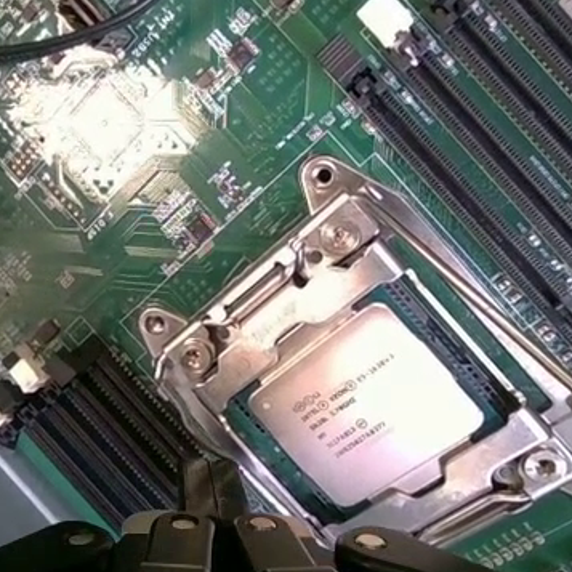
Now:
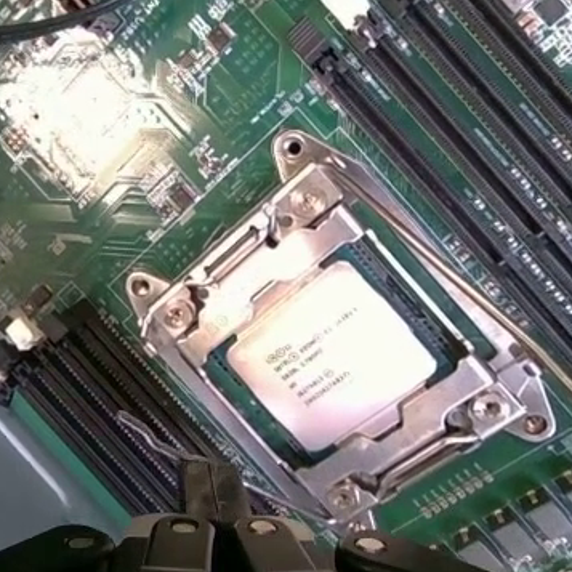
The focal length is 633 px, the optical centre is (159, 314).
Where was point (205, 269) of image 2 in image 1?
[226, 308]
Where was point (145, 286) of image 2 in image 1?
[159, 322]
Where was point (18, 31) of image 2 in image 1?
[19, 51]
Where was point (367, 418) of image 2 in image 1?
[405, 473]
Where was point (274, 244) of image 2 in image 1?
[302, 282]
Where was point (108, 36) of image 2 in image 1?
[118, 53]
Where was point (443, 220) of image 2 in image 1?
[491, 257]
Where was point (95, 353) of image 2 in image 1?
[106, 393]
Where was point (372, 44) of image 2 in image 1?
[414, 62]
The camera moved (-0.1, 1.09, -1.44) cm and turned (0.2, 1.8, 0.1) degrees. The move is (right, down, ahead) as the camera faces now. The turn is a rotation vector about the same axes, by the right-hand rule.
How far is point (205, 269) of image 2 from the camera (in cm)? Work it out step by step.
Match in image 1: (226, 308)
Lens distortion: small
With the camera's turn undone = (226, 308) rotated by (-0.2, -1.8, -0.1) degrees = (206, 310)
Shift in y = 310 - 269 = 41 px
Pixels from centre = 310 - 314 = -4 px
Depth = (focal length * move down - pixels from centre * move ahead) / shift = (633 * 1.09 - (-4) * (-1.44)) / 41 = (689.97 - 5.76) / 41 = 684.21 / 41 = 16.7 cm
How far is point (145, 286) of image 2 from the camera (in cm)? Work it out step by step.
Match in image 1: (159, 322)
Lens distortion: small
With the camera's turn undone = (159, 322) rotated by (-0.2, -1.8, -0.1) degrees = (139, 324)
Shift in y = 324 - 286 = 38 px
Pixels from centre = 324 - 314 = 10 px
Depth = (focal length * move down - pixels from centre * move ahead) / shift = (633 * 1.09 - 10 * (-1.44)) / 38 = (689.97 - (-14.4)) / 38 = 704.37 / 38 = 18.5 cm
